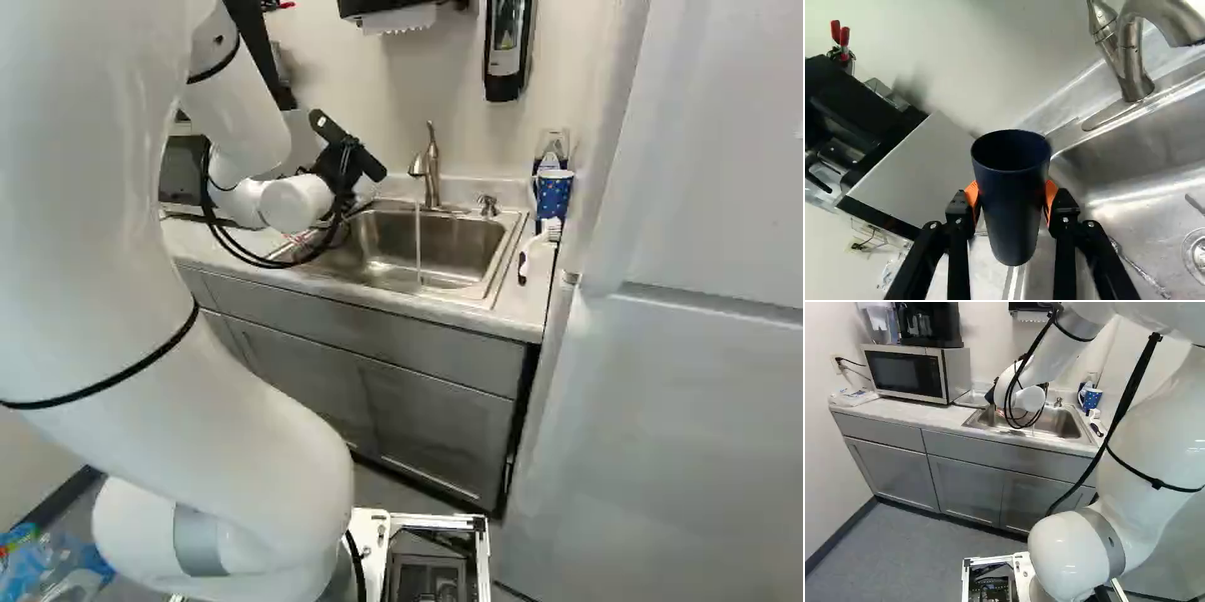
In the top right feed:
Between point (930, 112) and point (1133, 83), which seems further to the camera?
point (930, 112)

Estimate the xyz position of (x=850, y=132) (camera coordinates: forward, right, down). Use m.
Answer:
(0.375, -0.411, -0.060)

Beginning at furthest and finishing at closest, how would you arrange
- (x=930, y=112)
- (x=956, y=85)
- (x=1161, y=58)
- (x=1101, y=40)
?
(x=930, y=112) → (x=956, y=85) → (x=1161, y=58) → (x=1101, y=40)

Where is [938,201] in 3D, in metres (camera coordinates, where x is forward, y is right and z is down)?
(0.412, -0.199, 0.124)

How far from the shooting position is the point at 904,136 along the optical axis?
43.9 centimetres

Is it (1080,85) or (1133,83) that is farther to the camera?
(1080,85)

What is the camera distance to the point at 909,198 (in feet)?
1.206

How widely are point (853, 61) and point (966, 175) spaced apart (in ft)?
1.640

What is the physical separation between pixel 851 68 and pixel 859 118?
228mm

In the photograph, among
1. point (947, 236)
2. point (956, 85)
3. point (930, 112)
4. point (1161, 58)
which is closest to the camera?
point (947, 236)

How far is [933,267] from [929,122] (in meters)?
0.466

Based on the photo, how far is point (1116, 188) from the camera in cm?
41.8

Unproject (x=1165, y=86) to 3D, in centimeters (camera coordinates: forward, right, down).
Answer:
(28.0, 30.1, -13.4)

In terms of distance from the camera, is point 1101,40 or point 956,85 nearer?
point 1101,40

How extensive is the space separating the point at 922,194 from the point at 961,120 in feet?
1.124

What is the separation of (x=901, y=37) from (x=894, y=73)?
0.476 feet

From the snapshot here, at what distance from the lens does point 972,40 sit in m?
0.413

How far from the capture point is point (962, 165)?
502 mm

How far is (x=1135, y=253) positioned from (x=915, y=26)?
0.817 m

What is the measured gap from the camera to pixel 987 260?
0.355 meters

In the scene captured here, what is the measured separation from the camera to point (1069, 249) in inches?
3.99

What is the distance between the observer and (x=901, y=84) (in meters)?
0.567

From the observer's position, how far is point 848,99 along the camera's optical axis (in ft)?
1.244
